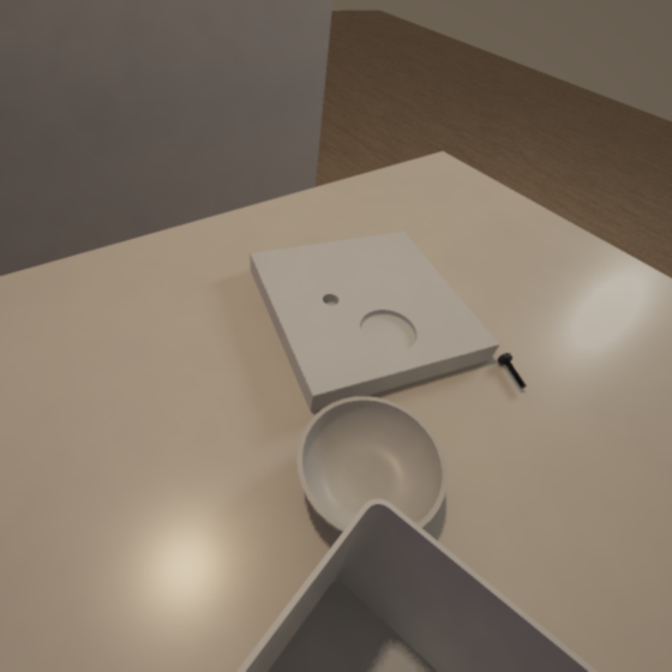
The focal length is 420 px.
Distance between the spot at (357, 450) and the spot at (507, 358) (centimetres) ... 15.7
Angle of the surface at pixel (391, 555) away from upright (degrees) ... 0
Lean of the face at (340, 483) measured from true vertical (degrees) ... 90
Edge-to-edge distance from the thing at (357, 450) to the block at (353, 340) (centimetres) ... 1.6
